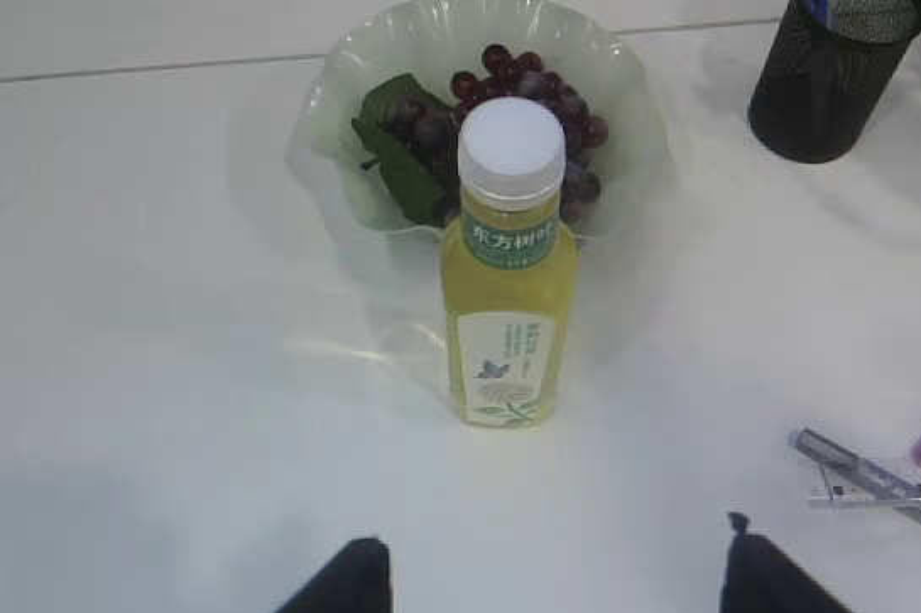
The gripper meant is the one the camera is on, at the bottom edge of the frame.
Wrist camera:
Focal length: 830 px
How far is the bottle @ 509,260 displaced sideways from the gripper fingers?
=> left: 1.7 cm
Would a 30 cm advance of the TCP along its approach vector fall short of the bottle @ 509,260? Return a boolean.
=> false
